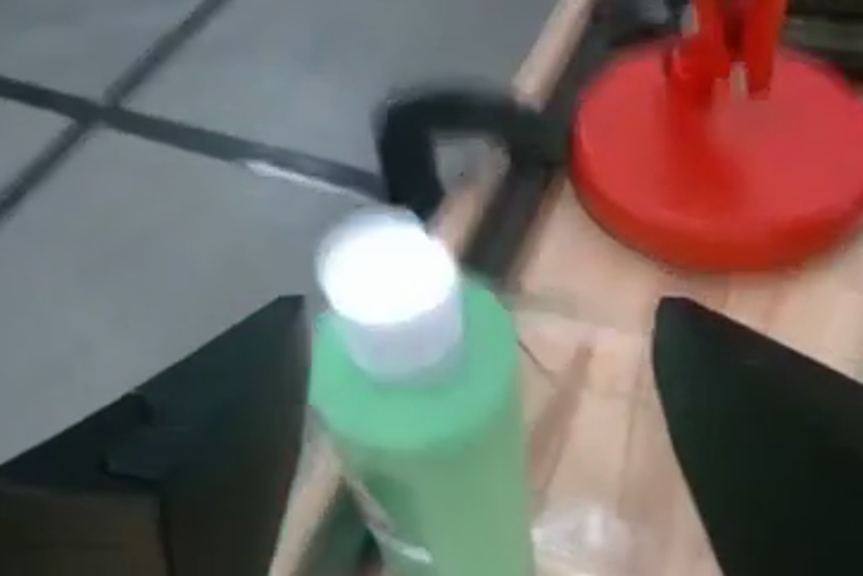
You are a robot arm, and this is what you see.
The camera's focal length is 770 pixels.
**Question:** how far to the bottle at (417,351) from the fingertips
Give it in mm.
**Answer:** 56 millimeters

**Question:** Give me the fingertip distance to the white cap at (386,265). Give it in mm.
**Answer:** 60 millimeters

